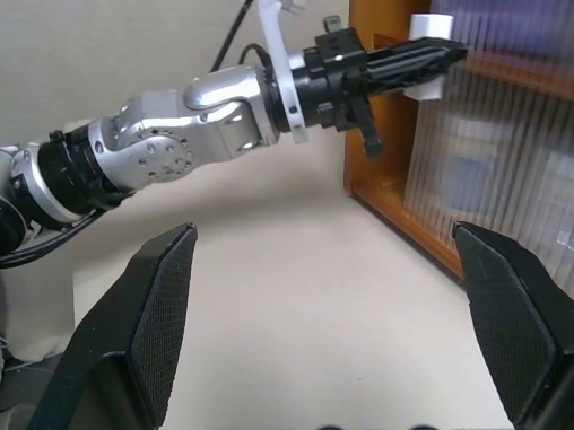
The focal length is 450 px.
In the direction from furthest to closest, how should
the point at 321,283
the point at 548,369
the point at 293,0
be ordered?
the point at 321,283 > the point at 293,0 > the point at 548,369

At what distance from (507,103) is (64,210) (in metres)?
0.30

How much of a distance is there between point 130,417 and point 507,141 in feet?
0.89

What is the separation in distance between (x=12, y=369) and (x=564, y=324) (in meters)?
1.35

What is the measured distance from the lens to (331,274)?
35.9cm

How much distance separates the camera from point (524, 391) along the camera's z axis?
0.07 m

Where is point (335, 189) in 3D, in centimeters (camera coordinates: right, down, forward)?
(5.0, -2.7, 46.5)

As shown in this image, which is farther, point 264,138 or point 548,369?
point 264,138

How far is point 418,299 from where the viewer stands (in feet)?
1.08

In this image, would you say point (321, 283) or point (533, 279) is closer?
point (533, 279)

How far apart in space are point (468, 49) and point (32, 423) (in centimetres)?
29.9

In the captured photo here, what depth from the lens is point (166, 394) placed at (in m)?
0.08

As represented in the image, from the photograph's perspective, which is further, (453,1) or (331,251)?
(331,251)

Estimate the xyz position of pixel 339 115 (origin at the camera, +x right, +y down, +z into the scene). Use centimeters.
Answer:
(3.4, -6.5, 29.0)

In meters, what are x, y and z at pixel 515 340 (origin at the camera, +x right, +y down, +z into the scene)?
(0.040, 0.022, 0.077)

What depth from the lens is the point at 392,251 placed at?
0.38m

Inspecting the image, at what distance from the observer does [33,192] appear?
11.51 inches

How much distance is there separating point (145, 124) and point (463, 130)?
0.696 ft

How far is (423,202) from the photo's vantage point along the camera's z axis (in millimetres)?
353

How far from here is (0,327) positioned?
1.09m

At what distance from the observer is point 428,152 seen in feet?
1.11

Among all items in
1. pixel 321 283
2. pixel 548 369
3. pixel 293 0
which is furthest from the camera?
pixel 321 283

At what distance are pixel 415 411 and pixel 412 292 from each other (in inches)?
3.99
